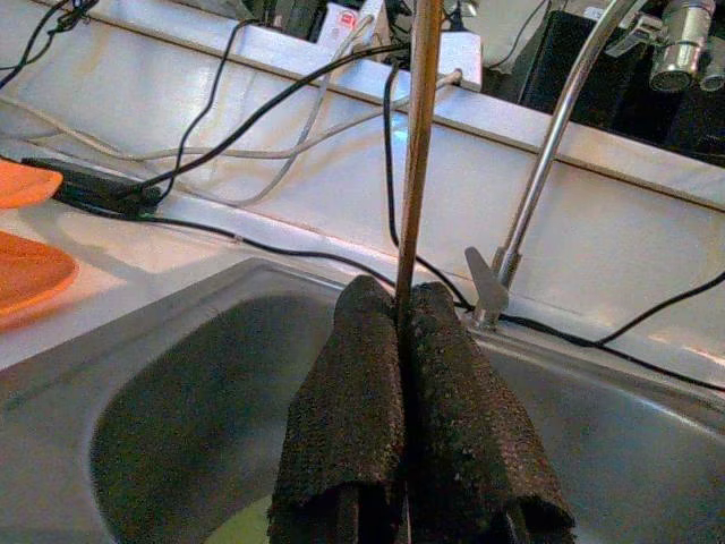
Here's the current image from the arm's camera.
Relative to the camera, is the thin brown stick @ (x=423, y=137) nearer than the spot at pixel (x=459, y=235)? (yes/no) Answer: Yes
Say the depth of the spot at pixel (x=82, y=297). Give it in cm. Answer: About 27.9 cm
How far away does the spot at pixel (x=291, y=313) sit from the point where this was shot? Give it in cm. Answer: About 42.0 cm
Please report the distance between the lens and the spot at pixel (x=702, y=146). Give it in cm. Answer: About 51.1 cm
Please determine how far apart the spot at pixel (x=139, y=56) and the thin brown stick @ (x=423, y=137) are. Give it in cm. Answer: About 55.9 cm
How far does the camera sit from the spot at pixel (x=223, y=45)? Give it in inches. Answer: About 19.4 in
